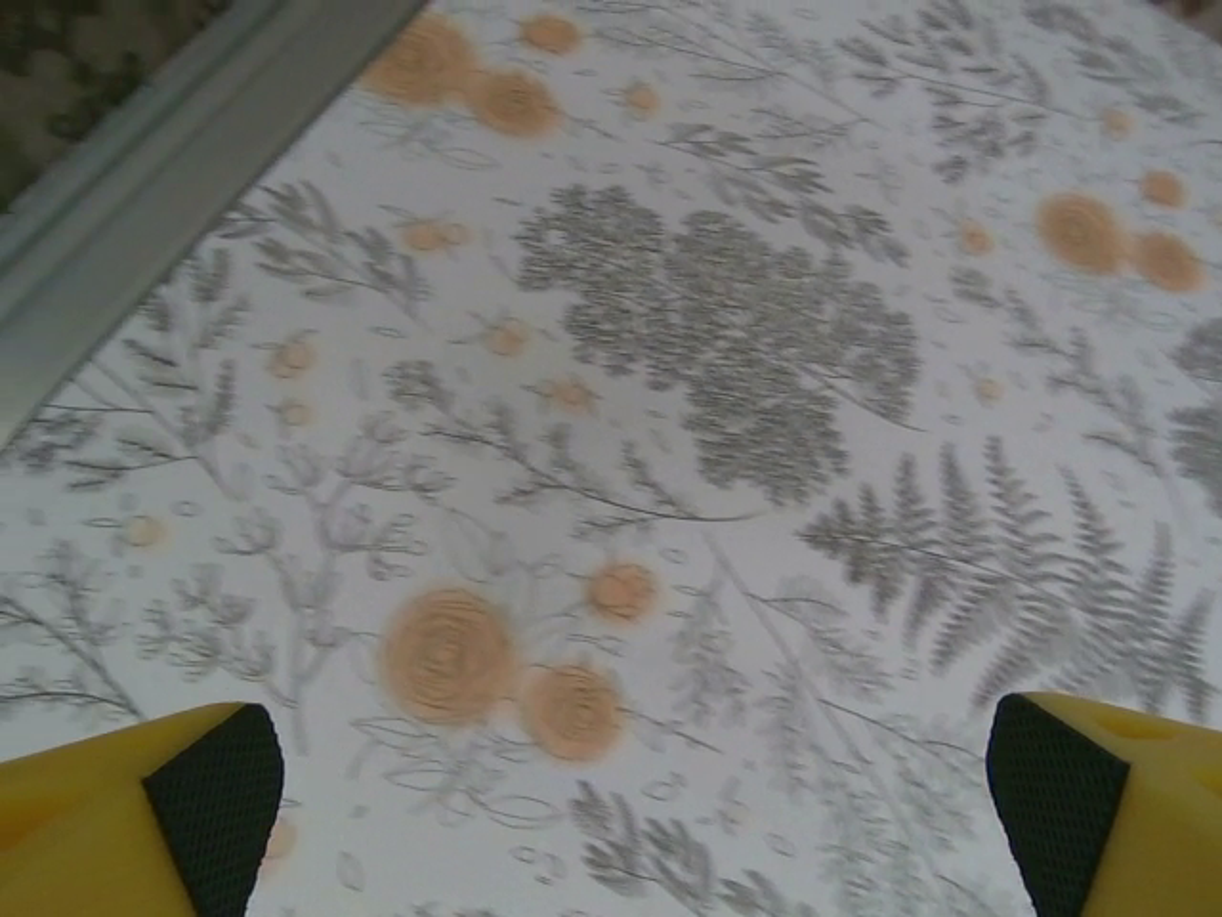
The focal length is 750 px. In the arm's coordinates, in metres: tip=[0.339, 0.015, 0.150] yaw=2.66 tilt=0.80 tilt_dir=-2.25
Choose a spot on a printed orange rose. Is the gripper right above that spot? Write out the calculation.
Printed orange rose: pixel (447, 650)
Going straight down, the gripper lands at: (536, 722)
Offset right in the image ≈ -0.027 m
Offset up in the image ≈ 0.021 m
Image right, in the arm's axes = (cos(yaw), sin(yaw)) = (cos(2.66), sin(2.66)) = (-0.886, 0.463)
Image up, in the arm's axes = (-sin(yaw), cos(yaw)) = (-0.463, -0.886)
Move = offset right * image right + offset up * image up = -0.027 * (-0.886, 0.463) + 0.021 * (-0.463, -0.886) = (0.014, -0.031) m
Goal = tip + move = (0.339, 0.015) + (0.014, -0.031) = (0.353, -0.016) m
Distance to move = sqrt(0.014^2 + (-0.031)^2) = 0.034 m
Lined up (within 0.02 m)? 0.034 >= 0.02, so no
